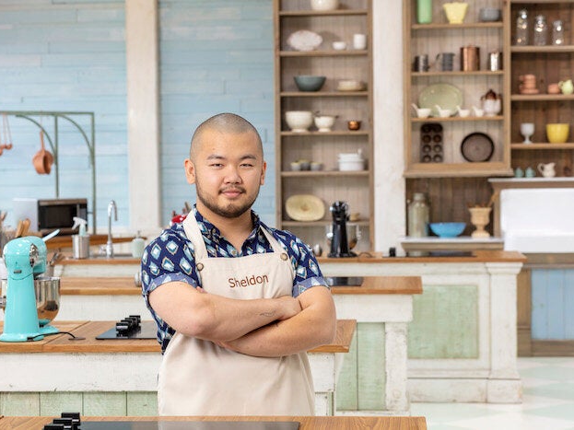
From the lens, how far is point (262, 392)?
6.77ft

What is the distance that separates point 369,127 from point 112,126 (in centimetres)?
258

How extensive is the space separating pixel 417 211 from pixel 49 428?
6.25m

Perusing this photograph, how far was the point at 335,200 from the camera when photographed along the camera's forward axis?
8.45 metres

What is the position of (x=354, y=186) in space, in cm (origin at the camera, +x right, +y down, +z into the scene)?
(57, -24, 841)

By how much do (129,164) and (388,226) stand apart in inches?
105

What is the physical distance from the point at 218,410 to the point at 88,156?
24.5 ft

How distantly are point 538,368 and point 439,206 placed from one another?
69.6 inches

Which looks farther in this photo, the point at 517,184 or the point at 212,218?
the point at 517,184

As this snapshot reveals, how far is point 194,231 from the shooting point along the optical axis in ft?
6.92

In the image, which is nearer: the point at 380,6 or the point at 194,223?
the point at 194,223

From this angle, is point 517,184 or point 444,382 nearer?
point 444,382

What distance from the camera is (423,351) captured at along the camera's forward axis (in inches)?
232

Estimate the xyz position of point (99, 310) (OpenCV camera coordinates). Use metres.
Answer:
(-0.87, 0.45, 4.62)

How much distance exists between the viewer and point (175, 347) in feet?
6.82

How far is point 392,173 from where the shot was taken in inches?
308

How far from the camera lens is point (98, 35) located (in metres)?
9.23

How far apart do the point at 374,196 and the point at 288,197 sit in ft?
2.77

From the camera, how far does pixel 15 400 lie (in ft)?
10.3

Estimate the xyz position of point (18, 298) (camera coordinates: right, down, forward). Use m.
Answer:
(-0.80, 0.25, 2.95)

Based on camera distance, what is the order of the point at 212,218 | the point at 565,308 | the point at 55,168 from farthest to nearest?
the point at 55,168, the point at 565,308, the point at 212,218

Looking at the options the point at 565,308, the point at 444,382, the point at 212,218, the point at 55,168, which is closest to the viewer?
the point at 212,218

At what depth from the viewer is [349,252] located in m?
5.95
